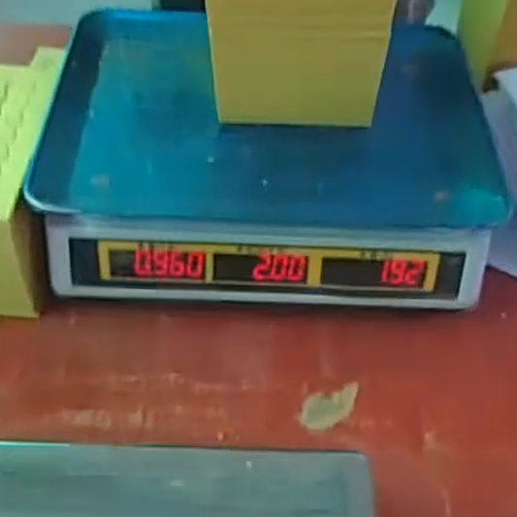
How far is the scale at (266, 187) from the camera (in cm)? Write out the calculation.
Endpoints: (22, 184), (510, 200)
Physical size ~ 40.2 cm
Size in pixels = sqrt((510 - 22)**2 + (200 - 184)**2) = 488 px
Focal length ~ 720 px
Distance from the camera = focal length * physical size / size in pixels = 720 * 40.2 / 488 = 59.3 cm
